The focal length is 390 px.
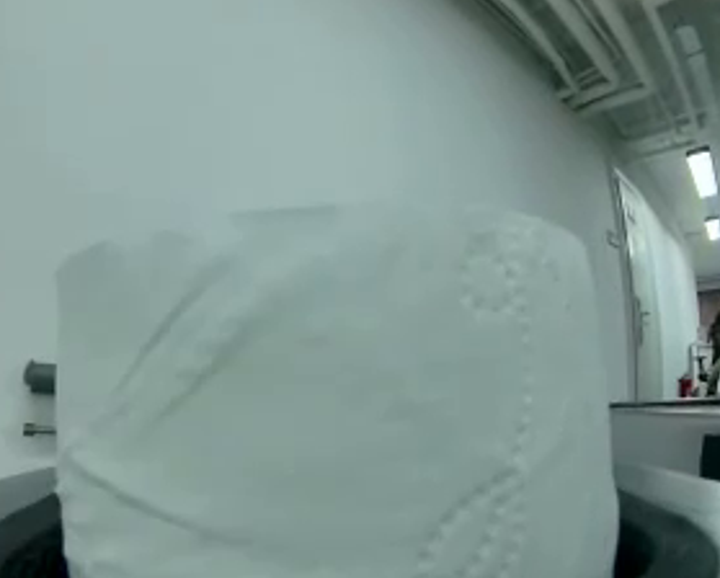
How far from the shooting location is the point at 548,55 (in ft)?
5.798

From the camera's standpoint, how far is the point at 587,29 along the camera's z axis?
1.586m

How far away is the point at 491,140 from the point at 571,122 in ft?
3.933

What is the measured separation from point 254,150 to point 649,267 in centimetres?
353.3

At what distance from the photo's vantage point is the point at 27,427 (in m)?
0.418

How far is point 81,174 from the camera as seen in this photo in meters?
0.537

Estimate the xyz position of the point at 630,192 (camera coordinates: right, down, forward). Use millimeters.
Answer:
(2329, -800, 2927)

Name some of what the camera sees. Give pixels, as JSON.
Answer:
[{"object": "new white toilet paper roll", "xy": [331, 514]}]

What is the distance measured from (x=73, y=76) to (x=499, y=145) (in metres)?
1.425

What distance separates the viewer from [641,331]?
260.3 cm

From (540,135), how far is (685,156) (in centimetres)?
266.3

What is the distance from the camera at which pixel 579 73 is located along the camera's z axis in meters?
2.017

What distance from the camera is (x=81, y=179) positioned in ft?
1.759

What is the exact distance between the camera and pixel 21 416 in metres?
0.456

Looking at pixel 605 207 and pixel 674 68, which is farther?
pixel 605 207

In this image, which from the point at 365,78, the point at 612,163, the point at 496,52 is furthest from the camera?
the point at 612,163

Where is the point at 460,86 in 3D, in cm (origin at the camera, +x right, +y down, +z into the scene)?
(38.5, -75.7, 133.6)

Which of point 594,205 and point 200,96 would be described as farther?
point 594,205
